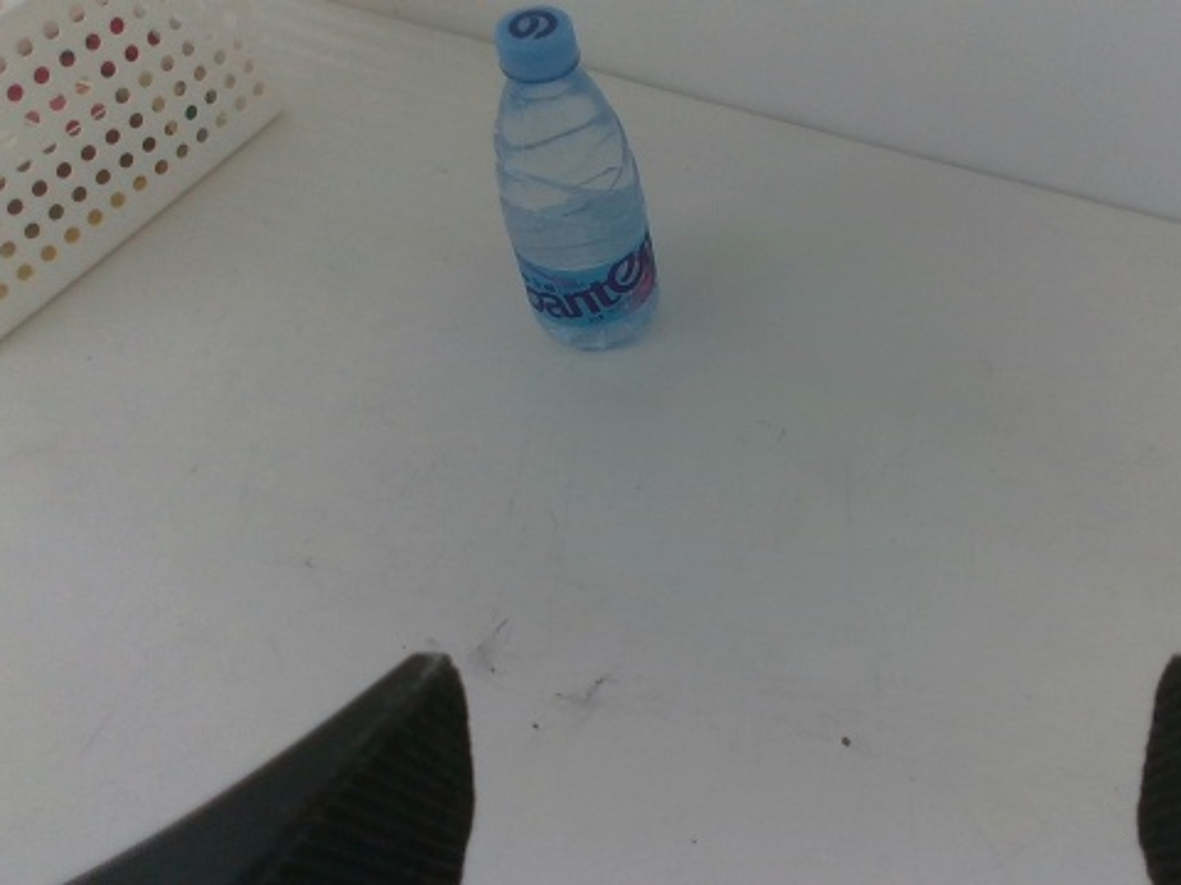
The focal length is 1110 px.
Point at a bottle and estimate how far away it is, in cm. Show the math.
Location: (574, 205)
Opposite edges: (501, 194), (632, 162)
Apparent span = √((632 − 501)² + (194 − 162)²) = 135 px
True span ≈ 6.1 cm
Distance from the camera = focal length × true span ÷ apparent span = 1110 × 6.1 ÷ 135 = 50.2 cm
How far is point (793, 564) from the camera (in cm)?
48.5
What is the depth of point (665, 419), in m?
0.537
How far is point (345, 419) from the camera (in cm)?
54.1
